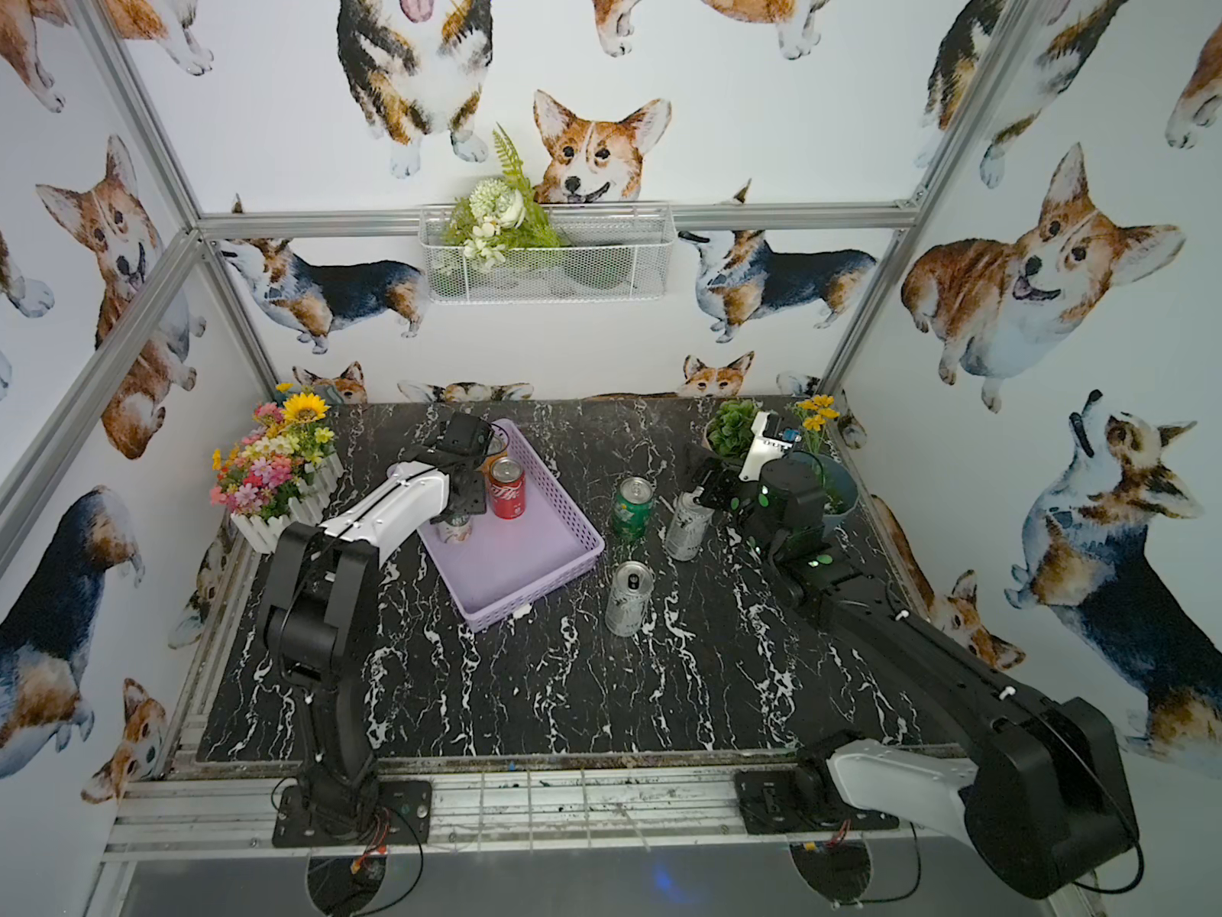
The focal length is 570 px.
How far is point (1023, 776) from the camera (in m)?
0.402
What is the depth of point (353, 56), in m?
0.783
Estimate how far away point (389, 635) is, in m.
0.911
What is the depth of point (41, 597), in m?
0.618
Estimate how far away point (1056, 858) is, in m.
0.410
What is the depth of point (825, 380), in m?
1.237
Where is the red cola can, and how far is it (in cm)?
(508, 474), 97.5 cm
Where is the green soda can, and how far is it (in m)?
(632, 511), 0.955 m
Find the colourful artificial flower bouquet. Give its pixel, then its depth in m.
(260, 476), 0.893 m
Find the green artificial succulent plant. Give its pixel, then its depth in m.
(732, 429), 0.998 m
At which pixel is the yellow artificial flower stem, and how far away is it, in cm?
(814, 411), 96.4 cm
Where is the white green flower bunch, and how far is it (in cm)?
(501, 215), 79.2 cm
